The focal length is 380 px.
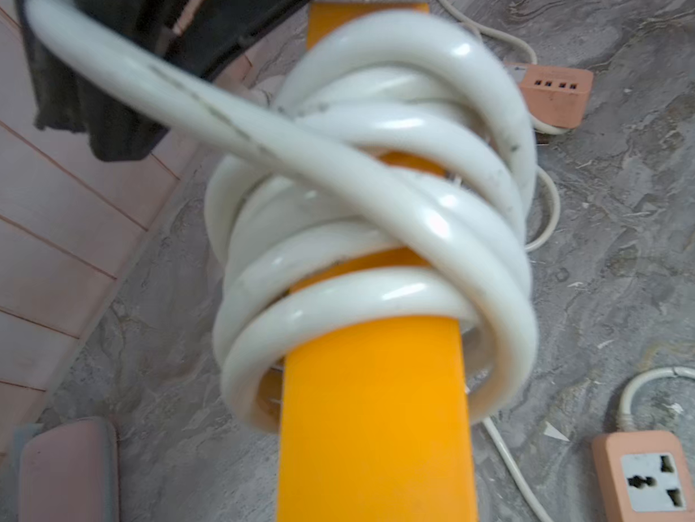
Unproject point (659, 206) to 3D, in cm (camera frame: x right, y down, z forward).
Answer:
(28.9, -4.7, 33.1)

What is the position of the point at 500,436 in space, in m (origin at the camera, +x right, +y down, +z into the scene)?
(0.125, 0.134, 0.288)

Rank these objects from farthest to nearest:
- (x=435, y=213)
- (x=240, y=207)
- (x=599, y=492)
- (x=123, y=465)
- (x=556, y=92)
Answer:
(x=123, y=465) > (x=556, y=92) > (x=599, y=492) > (x=240, y=207) > (x=435, y=213)

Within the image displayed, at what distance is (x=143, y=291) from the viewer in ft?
1.479

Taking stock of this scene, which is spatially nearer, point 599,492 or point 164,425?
point 599,492

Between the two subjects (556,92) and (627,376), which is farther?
(556,92)

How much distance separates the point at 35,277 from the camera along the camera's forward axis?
0.417 m

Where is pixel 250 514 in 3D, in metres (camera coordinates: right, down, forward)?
(-0.082, 0.203, 0.317)

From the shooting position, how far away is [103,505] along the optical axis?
32.9cm

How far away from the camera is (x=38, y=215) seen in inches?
16.18

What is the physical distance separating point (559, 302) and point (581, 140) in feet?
0.560

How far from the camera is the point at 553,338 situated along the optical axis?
0.308 meters

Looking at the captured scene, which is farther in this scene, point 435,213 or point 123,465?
point 123,465

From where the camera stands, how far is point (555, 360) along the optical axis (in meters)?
0.300

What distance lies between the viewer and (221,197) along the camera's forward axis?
8.1 cm

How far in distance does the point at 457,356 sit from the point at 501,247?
2.1 centimetres

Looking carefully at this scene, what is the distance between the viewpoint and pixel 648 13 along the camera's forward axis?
0.428 m

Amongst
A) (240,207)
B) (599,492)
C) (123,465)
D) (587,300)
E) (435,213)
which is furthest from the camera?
(123,465)

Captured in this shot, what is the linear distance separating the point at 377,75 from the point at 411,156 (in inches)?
0.59

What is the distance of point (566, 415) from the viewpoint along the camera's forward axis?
0.281 metres

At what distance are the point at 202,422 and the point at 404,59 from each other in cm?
37.3

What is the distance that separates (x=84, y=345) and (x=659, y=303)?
0.597 meters

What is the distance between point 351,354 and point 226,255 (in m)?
0.040
